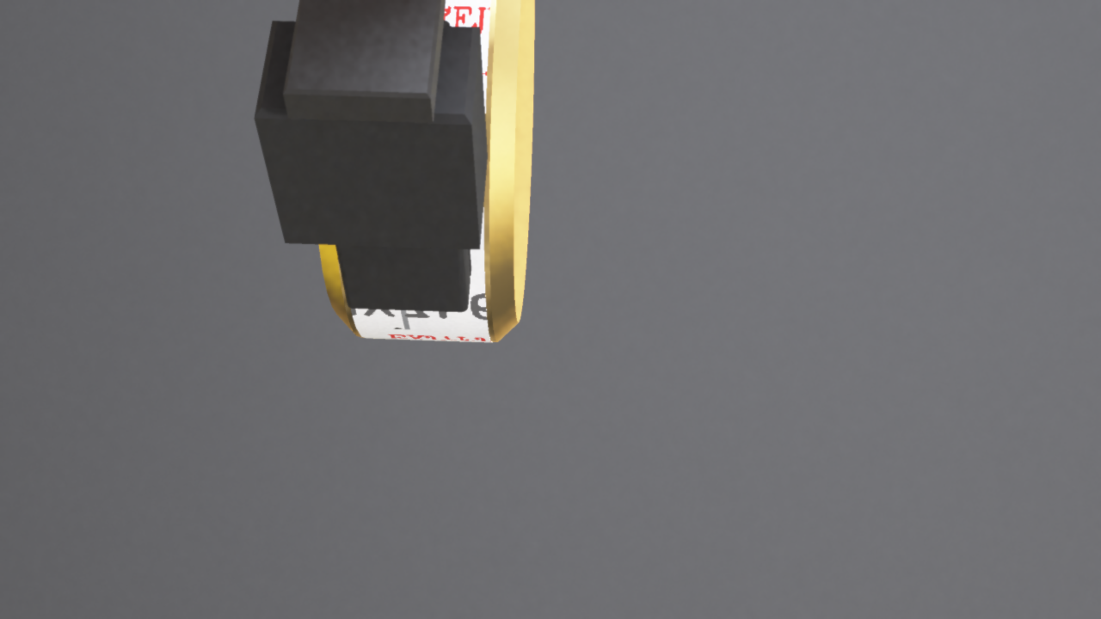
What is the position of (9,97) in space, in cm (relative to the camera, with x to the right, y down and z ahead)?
(-23.0, -9.0, 66.9)

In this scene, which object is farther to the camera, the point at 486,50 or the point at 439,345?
the point at 439,345

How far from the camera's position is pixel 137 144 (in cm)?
65.5

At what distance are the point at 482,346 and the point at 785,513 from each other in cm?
13.1

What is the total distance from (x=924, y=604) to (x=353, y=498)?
0.666 ft

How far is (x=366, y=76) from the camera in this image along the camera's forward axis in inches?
8.12

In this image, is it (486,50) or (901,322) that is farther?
(901,322)

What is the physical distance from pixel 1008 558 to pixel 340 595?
233 millimetres

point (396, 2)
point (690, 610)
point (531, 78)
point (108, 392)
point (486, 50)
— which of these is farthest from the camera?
point (108, 392)

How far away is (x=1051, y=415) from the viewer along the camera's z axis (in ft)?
1.911

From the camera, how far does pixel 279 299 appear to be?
61.1cm

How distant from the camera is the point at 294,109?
0.682 feet

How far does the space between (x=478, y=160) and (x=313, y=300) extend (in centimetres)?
39.4

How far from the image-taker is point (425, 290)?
26.5 centimetres

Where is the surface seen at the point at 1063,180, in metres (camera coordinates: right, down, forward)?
(0.211, -0.053, 0.645)

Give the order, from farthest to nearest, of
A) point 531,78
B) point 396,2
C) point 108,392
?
point 108,392 → point 531,78 → point 396,2

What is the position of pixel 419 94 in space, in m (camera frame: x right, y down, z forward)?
(-0.017, -0.028, 0.205)

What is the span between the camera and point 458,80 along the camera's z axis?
214mm

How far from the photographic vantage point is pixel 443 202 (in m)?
0.226

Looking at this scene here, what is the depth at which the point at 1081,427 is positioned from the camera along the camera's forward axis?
22.82 inches
